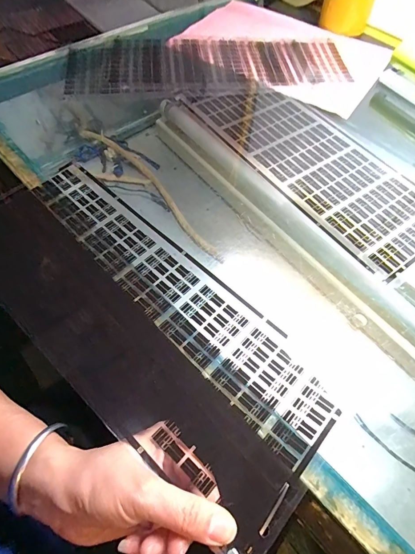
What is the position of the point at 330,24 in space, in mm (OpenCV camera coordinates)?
(210, -425, 554)

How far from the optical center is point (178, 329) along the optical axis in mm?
260

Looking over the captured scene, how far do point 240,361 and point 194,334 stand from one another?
0.143 ft

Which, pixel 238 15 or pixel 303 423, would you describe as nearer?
pixel 303 423

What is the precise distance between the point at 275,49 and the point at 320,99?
13.8cm

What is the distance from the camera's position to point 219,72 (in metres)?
0.462

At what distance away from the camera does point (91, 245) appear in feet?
1.004

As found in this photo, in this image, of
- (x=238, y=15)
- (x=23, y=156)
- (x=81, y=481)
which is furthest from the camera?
(x=238, y=15)

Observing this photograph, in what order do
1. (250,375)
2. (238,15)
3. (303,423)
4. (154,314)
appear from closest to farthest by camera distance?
(303,423) → (250,375) → (154,314) → (238,15)

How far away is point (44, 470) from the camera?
0.197m

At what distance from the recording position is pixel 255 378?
0.785ft

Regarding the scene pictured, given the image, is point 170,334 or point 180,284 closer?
point 170,334

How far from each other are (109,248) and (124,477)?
0.631 feet

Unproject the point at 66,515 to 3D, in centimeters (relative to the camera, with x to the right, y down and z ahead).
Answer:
(-8.5, 14.6, 18.6)

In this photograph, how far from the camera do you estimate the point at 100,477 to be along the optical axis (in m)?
0.186

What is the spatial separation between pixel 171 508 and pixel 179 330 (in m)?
0.123

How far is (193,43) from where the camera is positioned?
504 millimetres

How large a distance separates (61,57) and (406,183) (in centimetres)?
49.3

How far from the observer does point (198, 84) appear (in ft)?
1.469

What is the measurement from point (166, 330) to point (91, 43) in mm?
468

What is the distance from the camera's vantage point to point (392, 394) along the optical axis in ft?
1.306

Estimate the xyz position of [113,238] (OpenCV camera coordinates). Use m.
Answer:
(-0.091, -0.035, 0.310)

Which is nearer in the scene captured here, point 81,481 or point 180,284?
point 81,481
